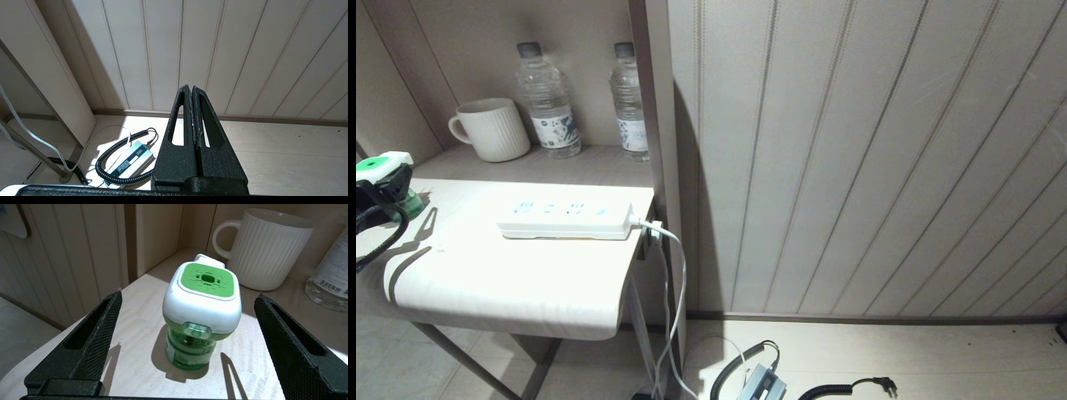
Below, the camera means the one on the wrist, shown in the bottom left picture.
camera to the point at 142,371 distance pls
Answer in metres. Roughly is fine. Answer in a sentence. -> The z-distance from the camera to the point at 142,371 is 0.15 meters.
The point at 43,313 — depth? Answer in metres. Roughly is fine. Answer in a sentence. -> The point at 43,313 has a depth from the camera of 1.08 meters.
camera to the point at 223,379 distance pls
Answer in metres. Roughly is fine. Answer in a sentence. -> Relative to the camera, the point at 223,379 sits at a depth of 0.15 meters.
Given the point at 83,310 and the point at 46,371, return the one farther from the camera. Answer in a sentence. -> Between the point at 83,310 and the point at 46,371, the one lying at greater depth is the point at 83,310.
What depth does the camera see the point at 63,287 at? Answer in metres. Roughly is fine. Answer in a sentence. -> The camera sees the point at 63,287 at a depth of 0.79 meters.
